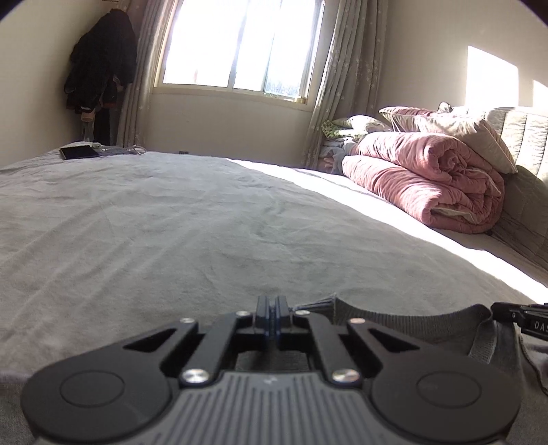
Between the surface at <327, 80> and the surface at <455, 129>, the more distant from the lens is the surface at <327, 80>.
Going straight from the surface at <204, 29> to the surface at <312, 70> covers 110 centimetres.
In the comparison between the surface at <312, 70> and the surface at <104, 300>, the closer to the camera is the surface at <104, 300>.
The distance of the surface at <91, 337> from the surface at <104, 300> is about 5 centimetres.
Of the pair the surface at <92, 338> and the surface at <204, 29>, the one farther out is the surface at <204, 29>.
